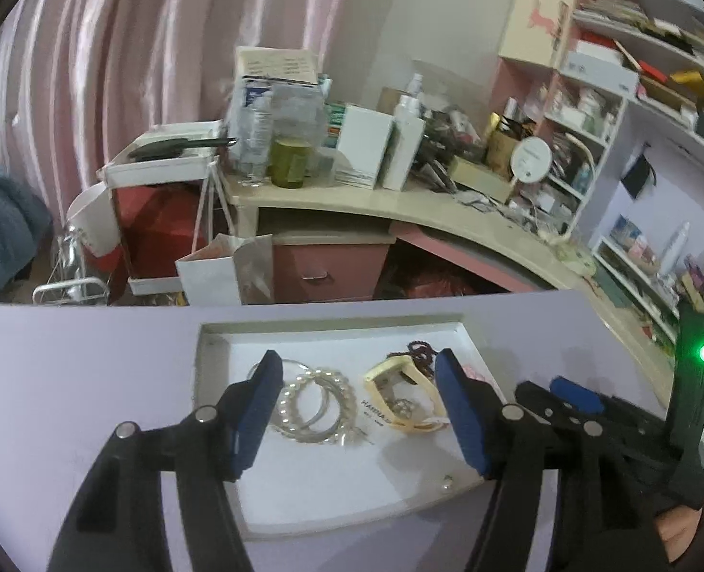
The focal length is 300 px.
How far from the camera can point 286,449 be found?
20.5 centimetres

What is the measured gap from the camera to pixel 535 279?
669 millimetres

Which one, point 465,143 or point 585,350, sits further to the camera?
point 465,143

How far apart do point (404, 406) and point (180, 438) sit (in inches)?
9.00

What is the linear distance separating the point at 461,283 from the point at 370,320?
754mm

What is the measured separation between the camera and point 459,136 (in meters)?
0.883

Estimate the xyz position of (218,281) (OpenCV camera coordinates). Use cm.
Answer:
(-24.4, -0.8, 50.3)

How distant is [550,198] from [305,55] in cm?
89.2

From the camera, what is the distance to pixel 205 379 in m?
0.224

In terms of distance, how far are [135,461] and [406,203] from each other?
708 millimetres

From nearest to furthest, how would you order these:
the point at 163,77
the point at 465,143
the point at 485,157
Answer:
the point at 163,77, the point at 465,143, the point at 485,157

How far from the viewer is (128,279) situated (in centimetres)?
50.0

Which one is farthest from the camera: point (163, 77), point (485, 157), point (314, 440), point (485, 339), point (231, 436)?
point (485, 157)

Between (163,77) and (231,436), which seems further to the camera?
(163,77)

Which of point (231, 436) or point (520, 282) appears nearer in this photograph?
point (231, 436)

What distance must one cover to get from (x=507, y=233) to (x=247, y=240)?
65.1 cm

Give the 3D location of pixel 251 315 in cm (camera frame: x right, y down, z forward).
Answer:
(-10.8, 3.1, 30.4)

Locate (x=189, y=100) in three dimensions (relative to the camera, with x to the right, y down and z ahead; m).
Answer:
(-0.444, -0.497, 0.592)

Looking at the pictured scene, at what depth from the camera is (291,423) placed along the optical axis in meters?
0.221

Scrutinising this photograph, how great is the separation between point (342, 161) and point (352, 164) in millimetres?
24

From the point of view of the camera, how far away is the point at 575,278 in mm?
632

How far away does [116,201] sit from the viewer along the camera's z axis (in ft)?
1.262

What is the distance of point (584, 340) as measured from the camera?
1.327 ft
